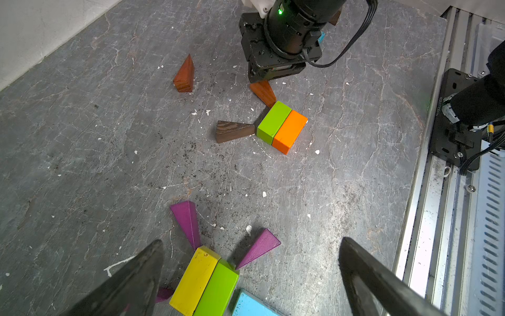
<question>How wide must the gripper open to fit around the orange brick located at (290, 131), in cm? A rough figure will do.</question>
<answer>Around 3 cm</answer>
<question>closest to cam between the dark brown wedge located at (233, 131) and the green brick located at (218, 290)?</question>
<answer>The green brick</answer>
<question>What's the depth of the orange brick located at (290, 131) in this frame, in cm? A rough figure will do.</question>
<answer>Around 28 cm</answer>
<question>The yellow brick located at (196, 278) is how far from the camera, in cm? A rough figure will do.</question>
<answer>Around 20 cm</answer>
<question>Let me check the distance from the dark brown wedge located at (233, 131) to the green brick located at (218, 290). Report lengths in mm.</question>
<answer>Around 193 mm</answer>
